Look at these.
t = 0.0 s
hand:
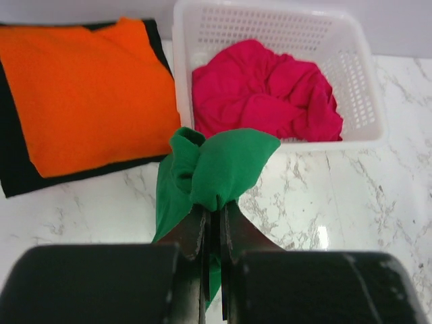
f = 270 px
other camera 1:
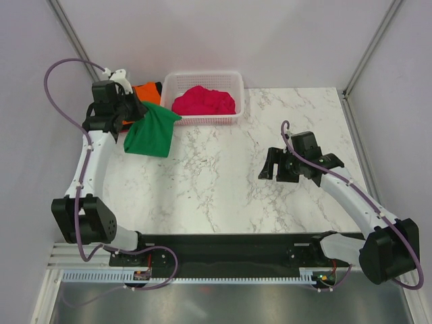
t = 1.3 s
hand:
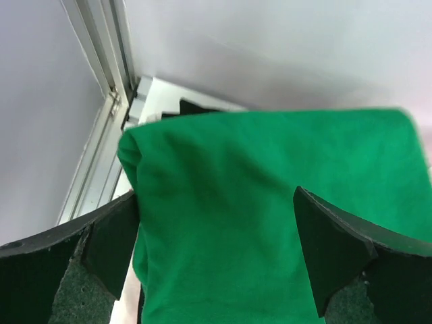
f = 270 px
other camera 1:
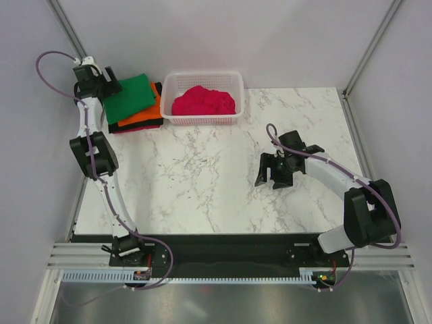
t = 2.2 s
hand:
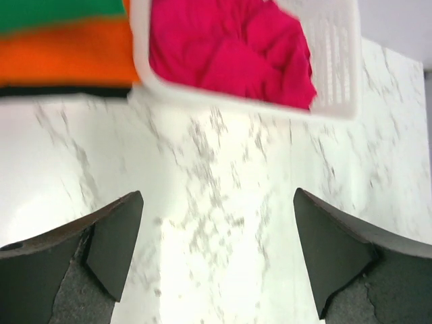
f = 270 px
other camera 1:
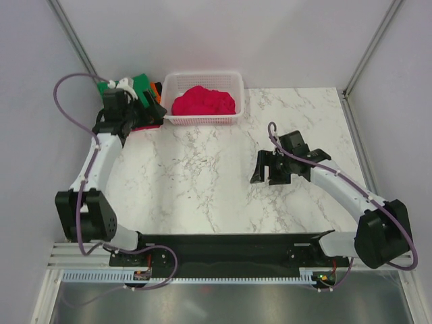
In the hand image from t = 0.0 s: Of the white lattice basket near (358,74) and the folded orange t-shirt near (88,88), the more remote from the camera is the white lattice basket.
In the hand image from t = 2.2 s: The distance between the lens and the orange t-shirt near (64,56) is 0.23 m.
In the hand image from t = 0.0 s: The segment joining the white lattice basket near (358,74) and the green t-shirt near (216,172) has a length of 0.47 m.
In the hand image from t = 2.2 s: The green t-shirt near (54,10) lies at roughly 0.21 m from the camera.
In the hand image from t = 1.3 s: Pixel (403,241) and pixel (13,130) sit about 0.19 m from each other.
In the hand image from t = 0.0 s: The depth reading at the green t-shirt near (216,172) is 0.13 m.
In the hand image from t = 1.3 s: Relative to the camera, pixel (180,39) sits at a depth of 0.22 m.
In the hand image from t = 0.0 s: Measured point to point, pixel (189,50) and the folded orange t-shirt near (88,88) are 0.21 m apart.
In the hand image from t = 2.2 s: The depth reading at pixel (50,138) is 0.30 m.
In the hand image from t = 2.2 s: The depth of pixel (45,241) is 0.08 m.
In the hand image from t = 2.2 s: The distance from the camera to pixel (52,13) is 0.21 m.
